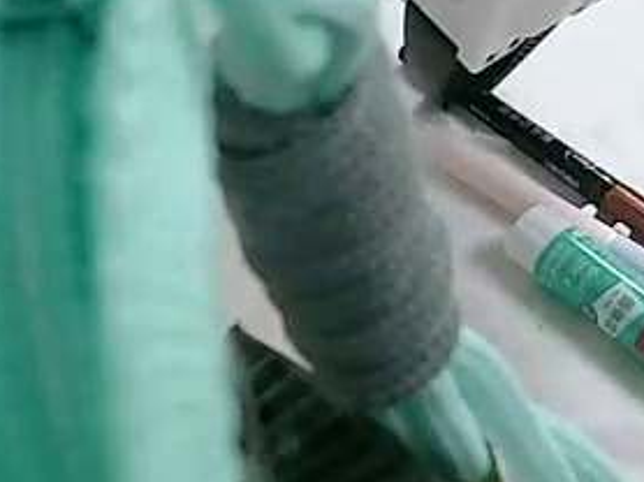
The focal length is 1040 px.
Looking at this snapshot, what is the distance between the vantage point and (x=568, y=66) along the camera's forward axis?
45.1 centimetres

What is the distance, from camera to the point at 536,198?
1.273 feet

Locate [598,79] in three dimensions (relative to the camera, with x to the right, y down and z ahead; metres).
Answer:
(0.112, -0.066, 0.445)

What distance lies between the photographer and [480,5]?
33.3cm

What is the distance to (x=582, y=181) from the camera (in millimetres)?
396

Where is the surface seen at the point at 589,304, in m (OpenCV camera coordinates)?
(0.085, 0.020, 0.355)

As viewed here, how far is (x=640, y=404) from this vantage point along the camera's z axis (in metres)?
0.340

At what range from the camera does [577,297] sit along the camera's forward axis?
0.357 metres

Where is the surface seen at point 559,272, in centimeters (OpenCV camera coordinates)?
(7.7, 1.0, 36.0)

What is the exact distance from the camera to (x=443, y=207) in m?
0.397

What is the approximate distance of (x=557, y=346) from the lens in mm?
354

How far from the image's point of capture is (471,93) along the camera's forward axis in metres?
0.421
